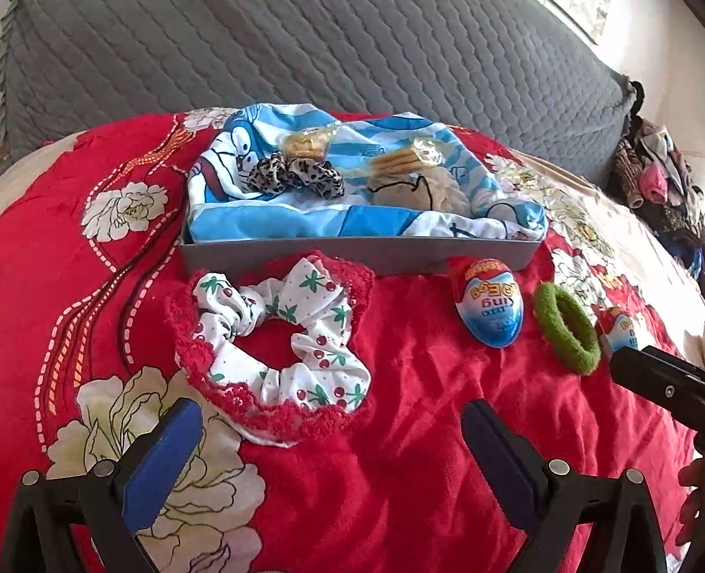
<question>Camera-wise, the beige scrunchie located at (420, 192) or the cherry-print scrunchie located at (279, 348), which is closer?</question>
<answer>I'd say the cherry-print scrunchie.</answer>
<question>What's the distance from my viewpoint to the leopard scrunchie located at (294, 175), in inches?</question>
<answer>The depth is 9.4 inches.</answer>
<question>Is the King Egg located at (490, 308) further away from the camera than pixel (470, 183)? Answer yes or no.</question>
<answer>No.</answer>
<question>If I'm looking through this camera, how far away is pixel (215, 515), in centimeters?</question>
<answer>About 10.5 centimeters from the camera.</answer>
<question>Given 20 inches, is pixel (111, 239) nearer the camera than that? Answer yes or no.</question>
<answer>Yes.</answer>
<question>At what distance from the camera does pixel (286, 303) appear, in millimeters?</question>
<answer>The camera is 169 millimeters from pixel (286, 303).</answer>
